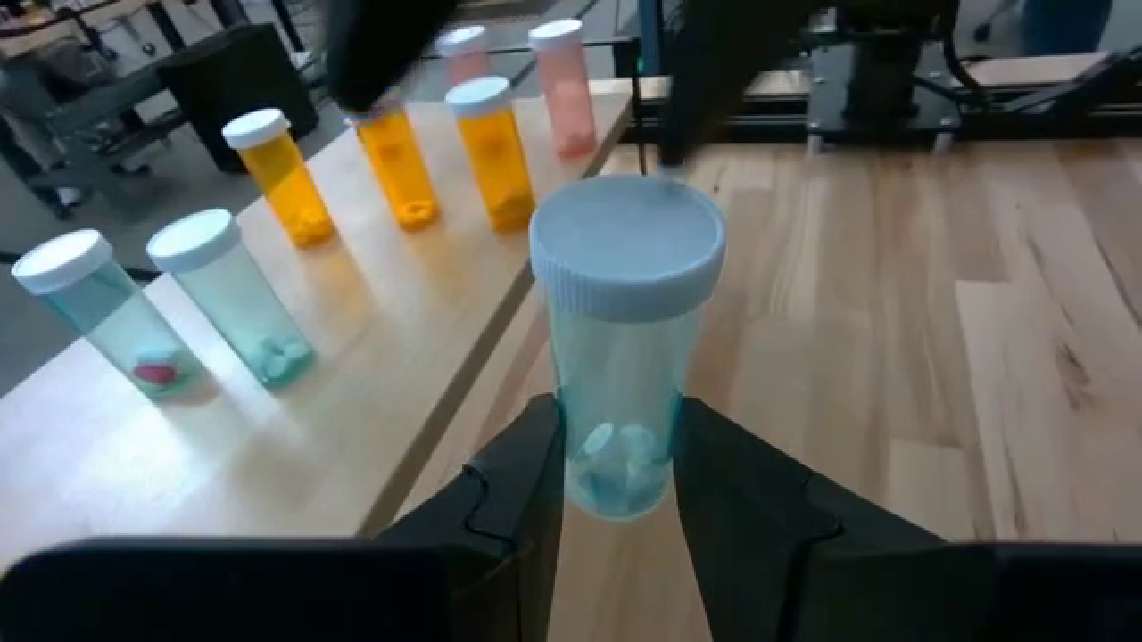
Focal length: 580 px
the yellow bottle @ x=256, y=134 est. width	0.9 inches
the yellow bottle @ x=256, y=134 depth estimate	9.9 inches
